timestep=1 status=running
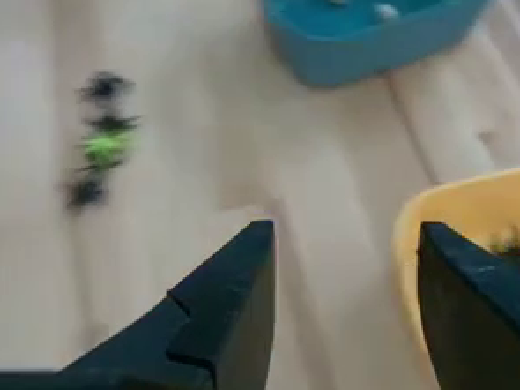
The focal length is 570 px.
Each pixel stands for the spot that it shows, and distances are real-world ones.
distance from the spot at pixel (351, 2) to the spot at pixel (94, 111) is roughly 8 inches
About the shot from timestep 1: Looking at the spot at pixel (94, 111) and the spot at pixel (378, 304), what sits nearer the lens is the spot at pixel (378, 304).
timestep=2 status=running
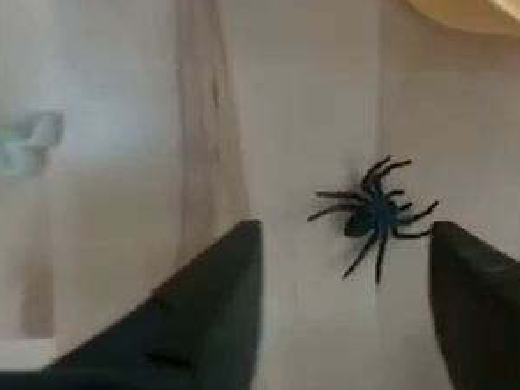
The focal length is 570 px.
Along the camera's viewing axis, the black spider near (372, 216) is 6 inches out.
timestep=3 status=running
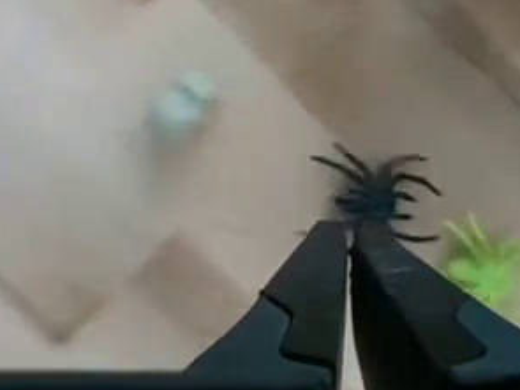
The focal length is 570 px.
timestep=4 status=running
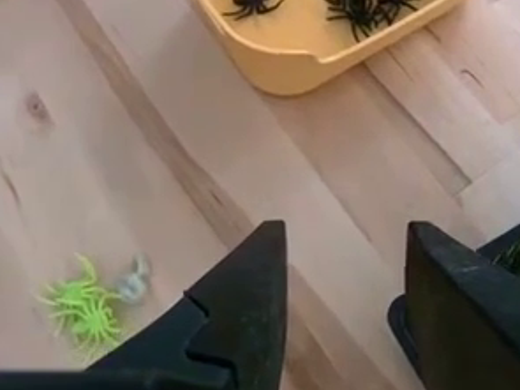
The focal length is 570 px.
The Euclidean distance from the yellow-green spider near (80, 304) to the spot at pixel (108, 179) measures 2 inches.
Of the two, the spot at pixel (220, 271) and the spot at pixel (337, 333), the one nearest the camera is the spot at pixel (220, 271).
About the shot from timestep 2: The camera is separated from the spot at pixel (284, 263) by 6 inches.
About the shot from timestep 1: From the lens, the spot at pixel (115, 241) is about 13 inches away.
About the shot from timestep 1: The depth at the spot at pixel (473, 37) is 15 inches.
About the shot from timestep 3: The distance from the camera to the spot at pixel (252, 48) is 5 inches.
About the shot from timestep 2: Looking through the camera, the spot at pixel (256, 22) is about 6 inches away.
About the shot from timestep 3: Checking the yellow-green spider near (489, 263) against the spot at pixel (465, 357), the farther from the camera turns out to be the yellow-green spider near (489, 263).
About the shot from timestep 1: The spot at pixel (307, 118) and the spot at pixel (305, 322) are 5 inches apart.
